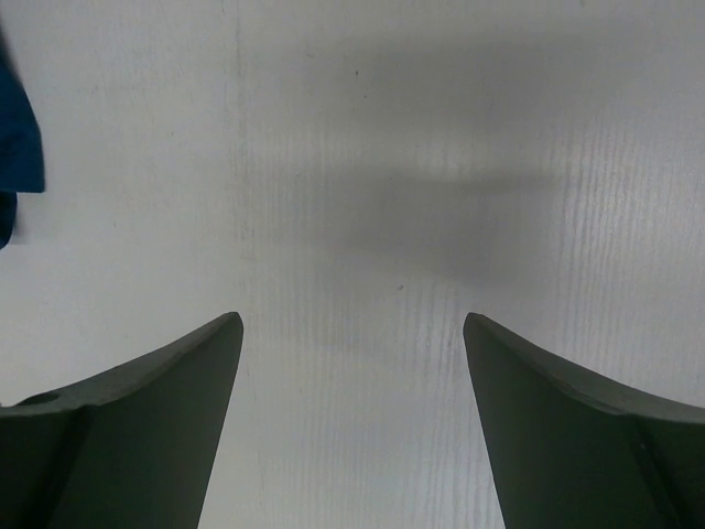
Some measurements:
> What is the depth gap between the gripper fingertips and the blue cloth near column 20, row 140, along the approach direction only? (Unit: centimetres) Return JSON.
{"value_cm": 13.6}
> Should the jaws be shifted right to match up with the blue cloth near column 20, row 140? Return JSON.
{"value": false}
